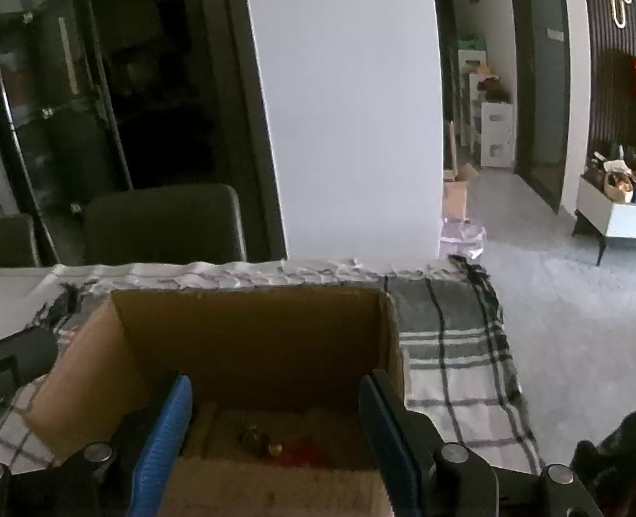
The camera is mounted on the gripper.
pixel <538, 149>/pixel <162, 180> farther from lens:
pixel <538, 149>
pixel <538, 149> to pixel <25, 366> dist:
3.37 metres
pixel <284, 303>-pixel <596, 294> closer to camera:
pixel <284, 303>
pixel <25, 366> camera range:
0.10 metres
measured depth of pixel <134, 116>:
1.42 metres
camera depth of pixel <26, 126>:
1.40 metres
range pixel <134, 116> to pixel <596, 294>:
2.30 metres
